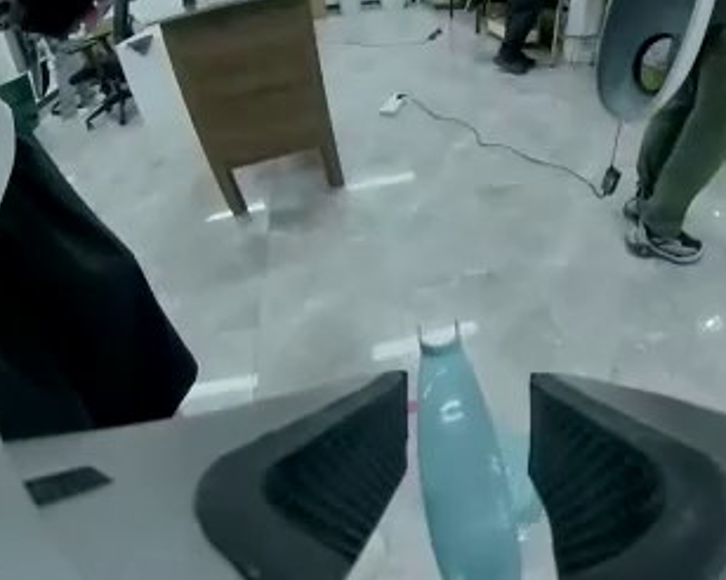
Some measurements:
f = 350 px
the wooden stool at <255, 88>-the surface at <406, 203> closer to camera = wooden stool at <255, 88>
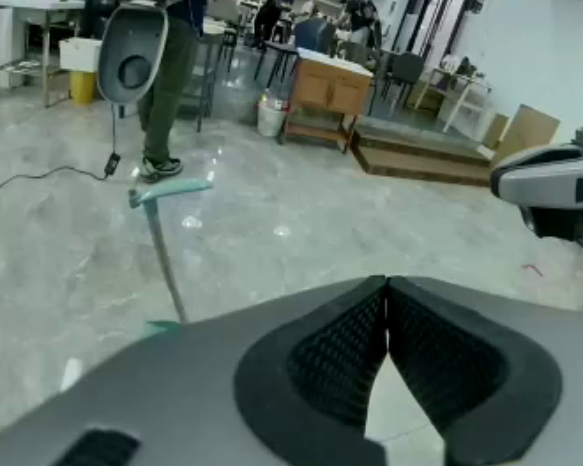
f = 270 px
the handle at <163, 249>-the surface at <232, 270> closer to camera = handle at <163, 249>
